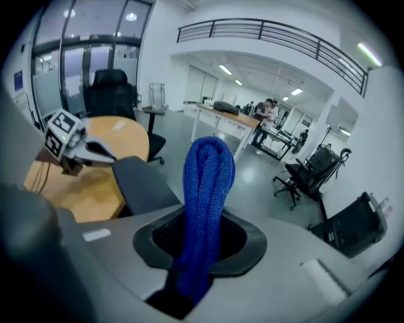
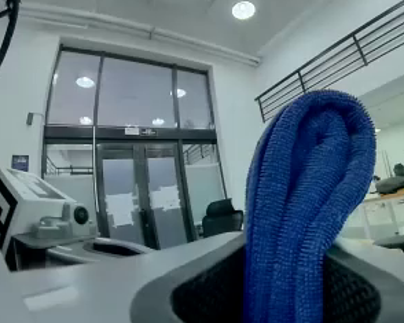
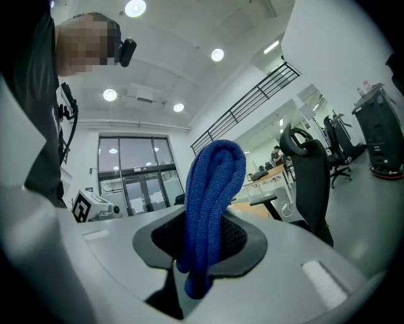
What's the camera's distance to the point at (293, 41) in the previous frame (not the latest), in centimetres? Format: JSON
{"result_cm": 425.4}
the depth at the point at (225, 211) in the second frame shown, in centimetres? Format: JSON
{"result_cm": 235.6}
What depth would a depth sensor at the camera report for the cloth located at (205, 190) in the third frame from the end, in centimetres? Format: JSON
{"result_cm": 8.2}
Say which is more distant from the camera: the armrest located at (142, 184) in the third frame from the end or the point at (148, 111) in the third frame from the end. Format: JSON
{"result": "point at (148, 111) in the third frame from the end"}
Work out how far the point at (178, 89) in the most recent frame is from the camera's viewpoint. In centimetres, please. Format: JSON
{"result_cm": 401.6}
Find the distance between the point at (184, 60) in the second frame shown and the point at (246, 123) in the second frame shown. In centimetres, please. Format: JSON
{"result_cm": 224.1}
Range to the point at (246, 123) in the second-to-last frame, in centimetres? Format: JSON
{"result_cm": 533.6}
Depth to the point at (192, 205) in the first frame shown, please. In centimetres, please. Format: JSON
{"result_cm": 8.1}
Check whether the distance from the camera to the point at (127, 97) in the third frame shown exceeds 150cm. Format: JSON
{"result": true}
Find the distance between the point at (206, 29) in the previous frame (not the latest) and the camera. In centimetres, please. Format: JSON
{"result_cm": 484.6}
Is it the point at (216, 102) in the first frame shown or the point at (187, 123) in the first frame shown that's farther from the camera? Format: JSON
{"result": "point at (187, 123) in the first frame shown"}
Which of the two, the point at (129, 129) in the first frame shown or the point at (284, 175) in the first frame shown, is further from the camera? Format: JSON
{"result": "point at (284, 175) in the first frame shown"}
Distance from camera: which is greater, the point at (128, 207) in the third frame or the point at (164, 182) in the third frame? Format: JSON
{"result": "point at (164, 182) in the third frame"}
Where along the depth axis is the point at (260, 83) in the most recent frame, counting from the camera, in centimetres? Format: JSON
{"result_cm": 281.6}
